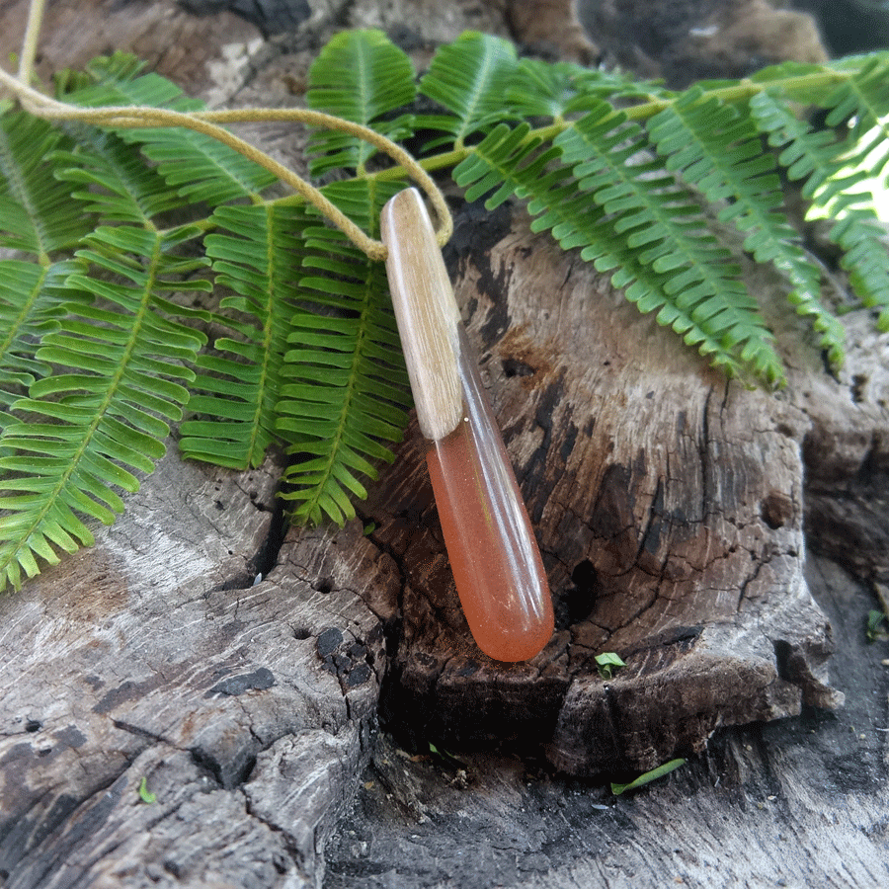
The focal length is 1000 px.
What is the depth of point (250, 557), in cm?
12.7
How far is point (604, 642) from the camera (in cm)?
12.3
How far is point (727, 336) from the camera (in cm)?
13.7
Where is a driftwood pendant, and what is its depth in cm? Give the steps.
Location: (464, 449)
Endpoints: (397, 197), (524, 659)
Size in pixels = √((524 - 397)² + (659 - 197)²) = 479 px
Actual size ≈ 5.9 cm
Distance from the camera = focal length · actual size / size in pixels = 1000 · 5.9 / 479 = 12.3 cm
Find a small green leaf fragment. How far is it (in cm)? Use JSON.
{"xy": [647, 776], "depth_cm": 11.9}
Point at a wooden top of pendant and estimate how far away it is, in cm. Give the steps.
Location: (424, 313)
Endpoints: (404, 191), (444, 436)
Size in pixels = √((444 - 404)² + (436 - 191)²) = 248 px
Actual size ≈ 3.2 cm
Distance from the camera = focal length · actual size / size in pixels = 1000 · 3.2 / 248 = 12.9 cm
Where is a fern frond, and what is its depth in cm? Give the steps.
Location: (340, 367)
Endpoints: (331, 516), (355, 181)
Size in pixels = √((355 - 331)² + (516 - 181)²) = 336 px
Actual size ≈ 4.5 cm
Distance from the camera = focal length · actual size / size in pixels = 1000 · 4.5 / 336 = 13.4 cm
